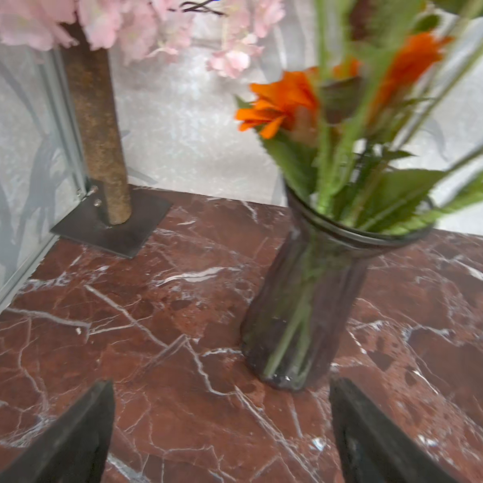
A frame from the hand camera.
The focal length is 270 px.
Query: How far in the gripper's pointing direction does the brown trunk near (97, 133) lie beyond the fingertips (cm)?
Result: 29.8 centimeters
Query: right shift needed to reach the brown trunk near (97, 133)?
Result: Nope
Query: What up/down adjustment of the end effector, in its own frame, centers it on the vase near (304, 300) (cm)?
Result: Down by 4.9 centimeters
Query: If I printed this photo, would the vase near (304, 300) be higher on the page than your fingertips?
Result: Yep
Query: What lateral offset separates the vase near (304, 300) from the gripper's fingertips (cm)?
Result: Right by 6.6 centimeters
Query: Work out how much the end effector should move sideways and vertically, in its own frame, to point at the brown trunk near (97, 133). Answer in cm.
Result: Left by 15.6 centimeters, then up by 4.6 centimeters
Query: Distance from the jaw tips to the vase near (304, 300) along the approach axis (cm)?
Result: 10.9 centimeters
